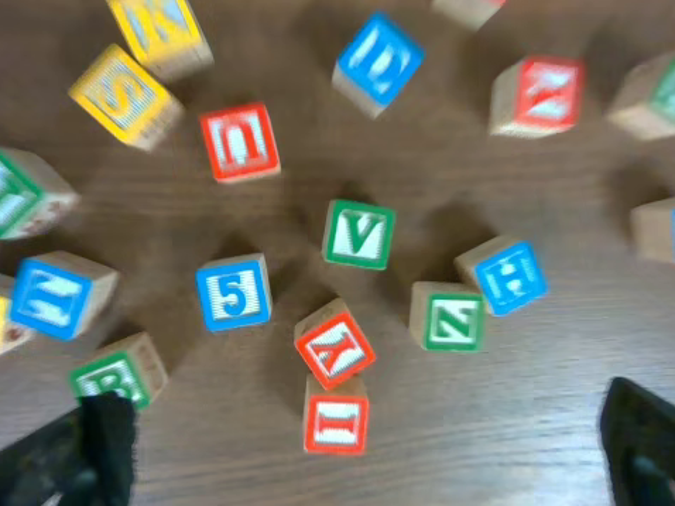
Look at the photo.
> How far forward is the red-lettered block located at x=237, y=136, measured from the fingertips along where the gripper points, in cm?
14.3 centimeters
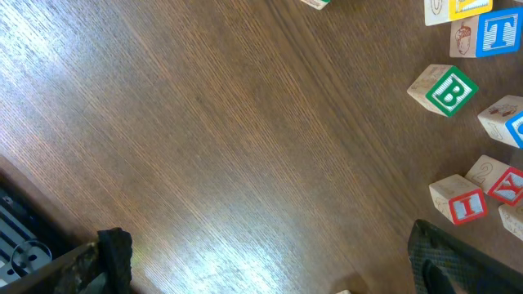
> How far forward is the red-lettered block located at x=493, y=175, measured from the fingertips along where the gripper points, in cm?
13.4 centimeters
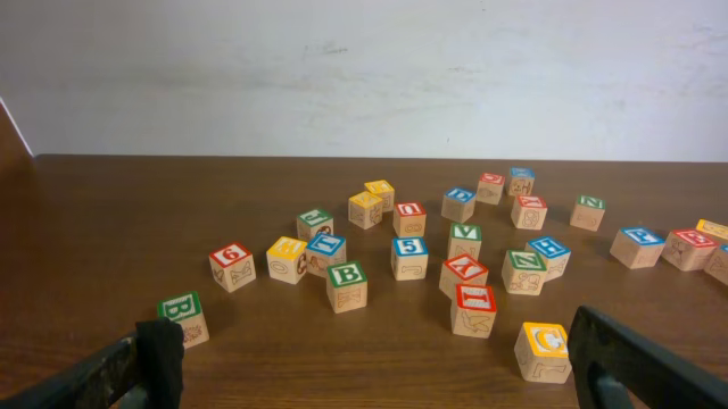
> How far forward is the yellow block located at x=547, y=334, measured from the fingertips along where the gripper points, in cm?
13.2 centimeters
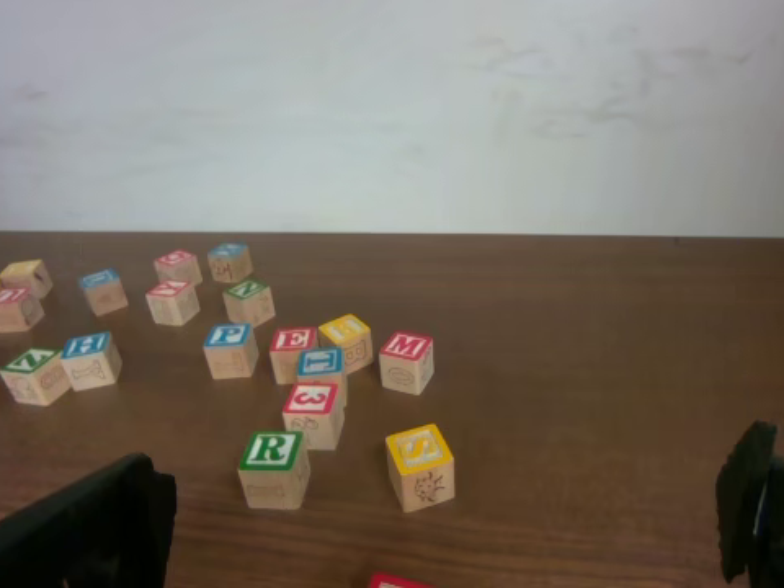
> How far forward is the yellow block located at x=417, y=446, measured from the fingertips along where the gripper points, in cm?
16.1 centimeters
